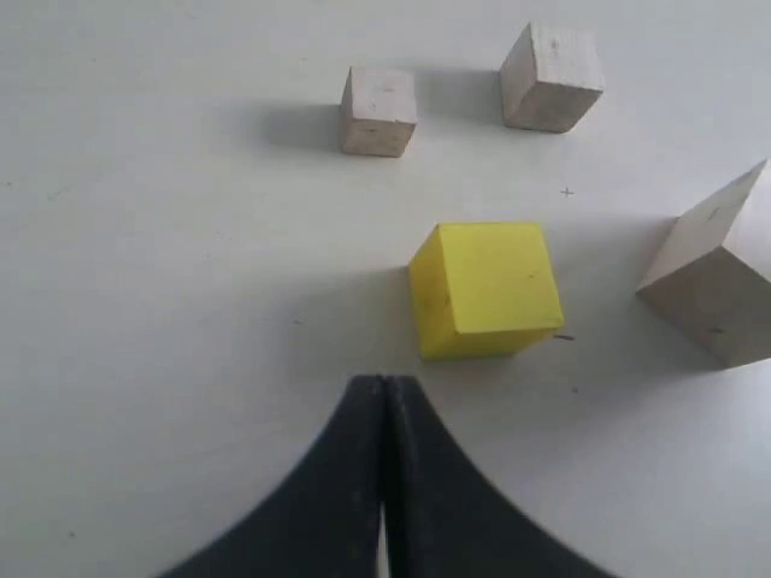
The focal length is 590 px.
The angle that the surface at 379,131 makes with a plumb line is 0°.
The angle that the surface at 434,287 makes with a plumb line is 1°.
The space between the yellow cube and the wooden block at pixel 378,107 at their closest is 7.7 cm.
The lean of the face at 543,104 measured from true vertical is 1°.
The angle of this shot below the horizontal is 66°.
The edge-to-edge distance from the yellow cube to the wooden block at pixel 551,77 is 11.0 cm.
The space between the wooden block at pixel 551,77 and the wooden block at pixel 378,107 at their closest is 7.6 cm.
